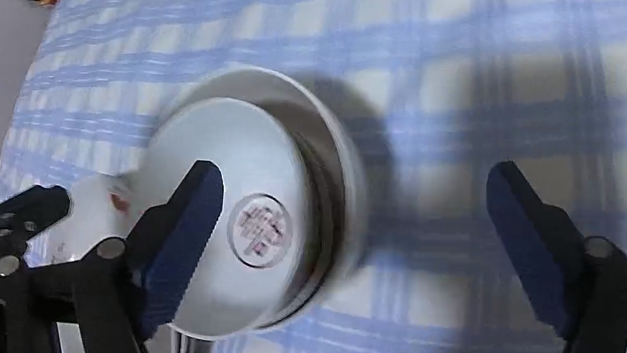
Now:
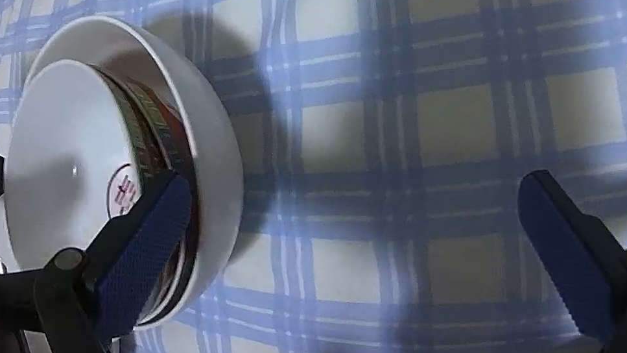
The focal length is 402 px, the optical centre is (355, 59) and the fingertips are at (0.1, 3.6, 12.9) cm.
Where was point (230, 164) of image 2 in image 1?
[362, 206]
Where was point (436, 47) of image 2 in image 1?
[531, 124]
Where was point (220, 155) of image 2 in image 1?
[357, 198]
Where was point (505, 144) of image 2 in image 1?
[579, 203]
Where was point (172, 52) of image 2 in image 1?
[326, 108]
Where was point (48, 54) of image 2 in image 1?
[202, 90]
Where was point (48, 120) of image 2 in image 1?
[197, 145]
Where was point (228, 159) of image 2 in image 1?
[361, 202]
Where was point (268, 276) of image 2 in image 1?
[366, 303]
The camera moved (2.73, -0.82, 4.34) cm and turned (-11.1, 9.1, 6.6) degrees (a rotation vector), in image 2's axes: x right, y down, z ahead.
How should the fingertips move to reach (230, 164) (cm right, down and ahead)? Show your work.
Match in image 1: (362, 206)
Lens distortion: too large to triangulate
Depth by eye ≈ 14.4 cm
Right of the camera ≈ -4.7 cm
Down from the camera ≈ 4.0 cm
From the fingertips = (right, down, depth) - fingertips = (-4.7, 4.0, 14.4) - (0.1, 3.6, 12.9) = (-4.8, 0.4, 1.5) cm
If I closed now, would that point be between the fingertips? maybe
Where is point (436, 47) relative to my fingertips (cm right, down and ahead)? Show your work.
Match in image 1: (531, 124)
Lens distortion: too large to triangulate
Depth by eye ≈ 15.5 cm
Right of the camera = (x - centre x) * depth / focal length = (436 - 355) * 15.5 / 402 = 3.1 cm
Down from the camera = (y - centre y) * depth / focal length = (47 - 59) * 15.5 / 402 = -0.5 cm
From the fingertips = (right, down, depth) - fingertips = (3.1, -0.5, 15.5) - (0.1, 3.6, 12.9) = (3.0, -4.1, 2.6) cm
If I closed now, would that point be between the fingertips? no
